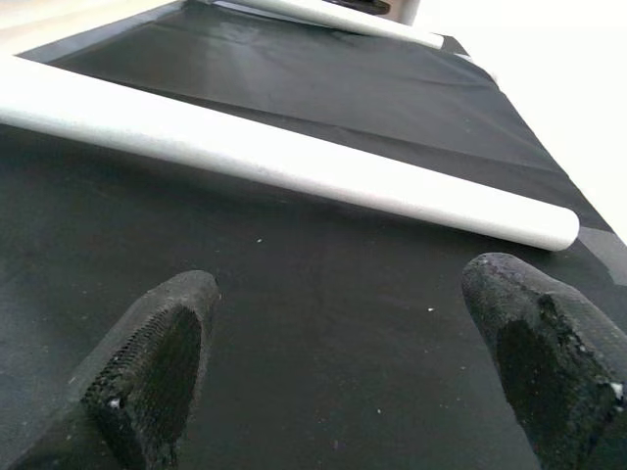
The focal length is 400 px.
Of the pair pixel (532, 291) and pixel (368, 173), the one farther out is pixel (368, 173).
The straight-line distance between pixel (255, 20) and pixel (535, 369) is 95.2cm.
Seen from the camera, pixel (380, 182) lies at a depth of 27.4cm.
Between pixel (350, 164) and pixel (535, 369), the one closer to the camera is pixel (535, 369).
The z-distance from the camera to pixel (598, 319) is 6.7cm.
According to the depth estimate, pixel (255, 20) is 87.2cm from the camera.
